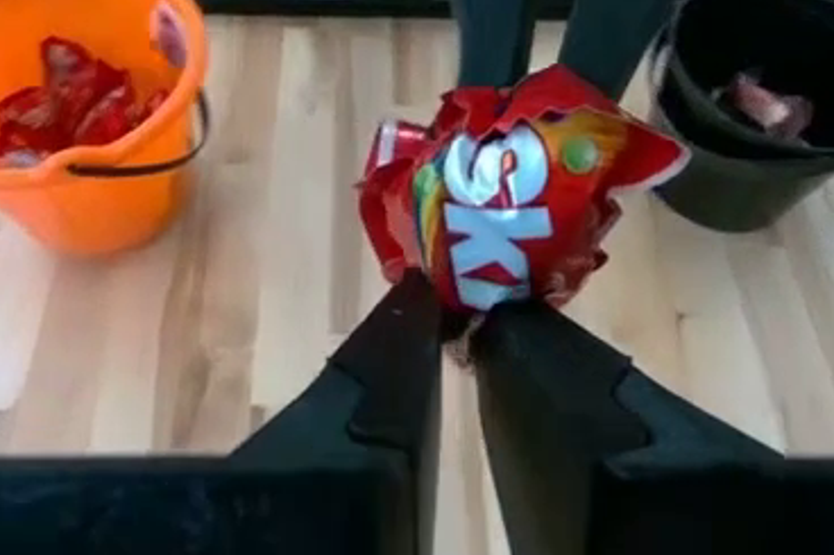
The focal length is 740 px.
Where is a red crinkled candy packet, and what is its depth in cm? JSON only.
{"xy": [488, 186], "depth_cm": 9.2}
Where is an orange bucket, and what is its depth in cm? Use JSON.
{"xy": [96, 200], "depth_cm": 39.5}
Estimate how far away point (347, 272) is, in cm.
47.4
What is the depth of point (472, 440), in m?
0.42
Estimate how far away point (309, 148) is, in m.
0.53
